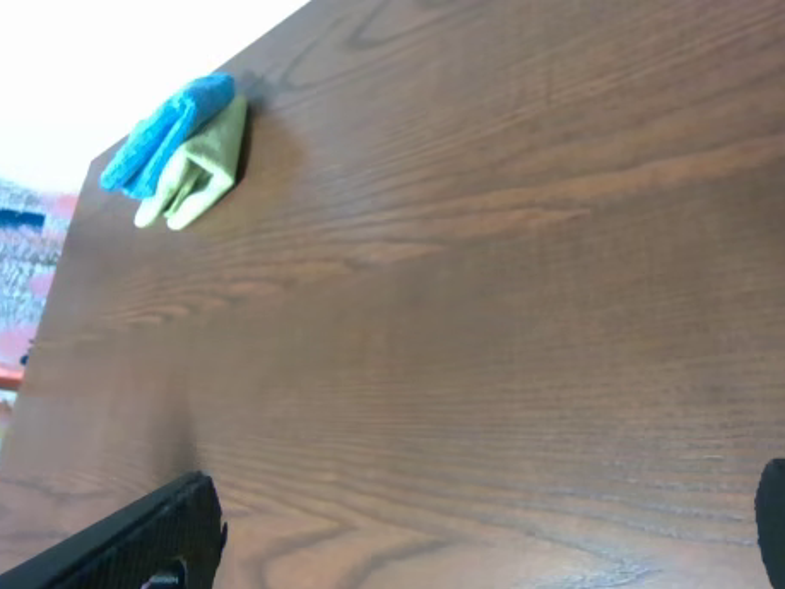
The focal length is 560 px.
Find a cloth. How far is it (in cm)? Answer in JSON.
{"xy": [132, 172], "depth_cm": 58.8}
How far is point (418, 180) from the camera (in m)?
0.405
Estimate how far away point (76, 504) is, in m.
0.609
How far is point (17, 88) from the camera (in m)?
0.838
